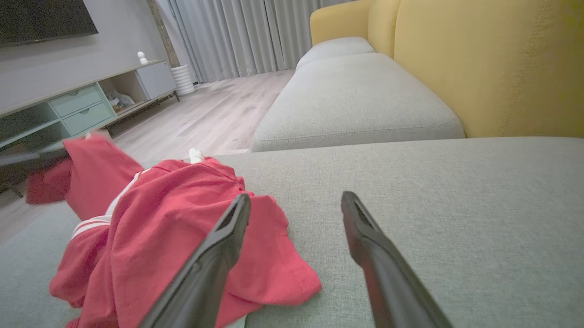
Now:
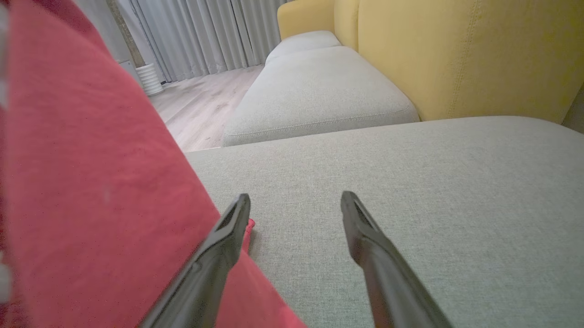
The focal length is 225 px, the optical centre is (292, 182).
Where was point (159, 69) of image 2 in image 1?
[192, 70]
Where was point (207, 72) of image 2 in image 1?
[237, 74]
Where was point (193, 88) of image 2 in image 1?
[223, 89]
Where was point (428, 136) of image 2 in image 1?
[484, 156]
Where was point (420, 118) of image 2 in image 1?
[466, 133]
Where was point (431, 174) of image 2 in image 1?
[494, 202]
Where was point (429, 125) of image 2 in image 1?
[480, 142]
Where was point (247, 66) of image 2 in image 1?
[276, 70]
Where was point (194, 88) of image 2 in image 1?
[224, 90]
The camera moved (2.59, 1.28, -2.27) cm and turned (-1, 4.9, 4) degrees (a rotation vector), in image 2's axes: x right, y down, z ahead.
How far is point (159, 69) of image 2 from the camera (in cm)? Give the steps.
Match in image 1: (192, 70)
Lens distortion: small
Corrected for the turn = (192, 70) rotated by (1, -4.9, -4) degrees = (159, 68)
Disparity in y = 68 - 69 = -1 px, too small to triangulate
Depth by eye ≈ 355.2 cm
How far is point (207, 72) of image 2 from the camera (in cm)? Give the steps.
Match in image 1: (237, 74)
Lens distortion: small
Corrected for the turn = (237, 74) rotated by (1, -4.9, -4) degrees = (208, 71)
Disparity in x = 208 - 207 = 1 px, too small to triangulate
Depth by eye ≈ 355.9 cm
